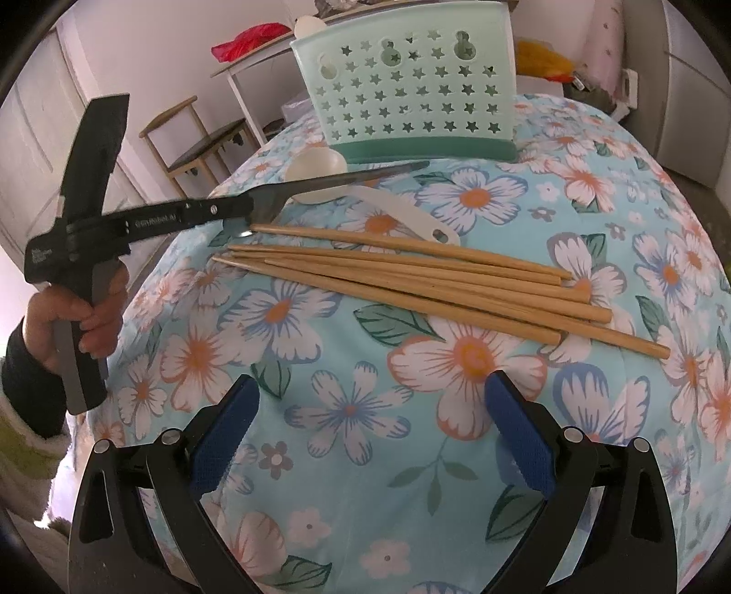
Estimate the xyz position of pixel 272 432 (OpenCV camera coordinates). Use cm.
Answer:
(-4.3, 5.7, 10.5)

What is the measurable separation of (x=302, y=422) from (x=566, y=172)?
0.234 metres

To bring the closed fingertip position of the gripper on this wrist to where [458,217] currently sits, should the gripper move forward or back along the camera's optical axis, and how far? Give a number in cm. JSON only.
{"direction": "forward", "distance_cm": 2.4}

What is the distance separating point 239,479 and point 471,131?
0.879 feet

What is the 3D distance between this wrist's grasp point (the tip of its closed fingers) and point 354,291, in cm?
4.3

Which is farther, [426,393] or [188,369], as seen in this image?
[188,369]

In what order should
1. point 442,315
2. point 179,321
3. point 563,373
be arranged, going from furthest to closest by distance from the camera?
1. point 179,321
2. point 442,315
3. point 563,373

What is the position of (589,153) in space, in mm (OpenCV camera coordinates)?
(194, -132, 170)

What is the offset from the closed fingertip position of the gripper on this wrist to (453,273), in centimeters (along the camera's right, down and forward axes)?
(3.7, -4.9, 0.1)

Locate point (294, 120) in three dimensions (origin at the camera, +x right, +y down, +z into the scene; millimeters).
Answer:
(-361, -813, 1050)

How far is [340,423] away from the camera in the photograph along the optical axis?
10.2 cm

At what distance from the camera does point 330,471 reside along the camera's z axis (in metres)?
0.091

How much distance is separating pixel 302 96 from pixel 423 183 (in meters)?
1.272

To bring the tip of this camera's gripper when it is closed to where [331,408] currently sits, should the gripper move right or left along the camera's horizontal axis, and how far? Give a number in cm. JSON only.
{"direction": "left", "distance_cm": 1.8}

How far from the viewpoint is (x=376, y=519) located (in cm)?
7.7

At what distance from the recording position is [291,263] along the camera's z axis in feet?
0.535

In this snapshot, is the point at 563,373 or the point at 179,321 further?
the point at 179,321

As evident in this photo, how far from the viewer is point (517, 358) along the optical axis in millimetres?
100

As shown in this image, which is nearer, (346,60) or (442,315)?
(442,315)

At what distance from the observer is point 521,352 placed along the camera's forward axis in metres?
0.101

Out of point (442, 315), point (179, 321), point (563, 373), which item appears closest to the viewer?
point (563, 373)

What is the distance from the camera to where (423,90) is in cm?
17.0

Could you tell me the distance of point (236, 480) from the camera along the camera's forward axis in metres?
0.094

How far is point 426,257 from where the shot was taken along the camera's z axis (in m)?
0.145

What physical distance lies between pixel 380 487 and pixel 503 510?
0.045m

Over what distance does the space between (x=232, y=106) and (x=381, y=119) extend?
1.788 m

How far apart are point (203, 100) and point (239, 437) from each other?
6.103 feet
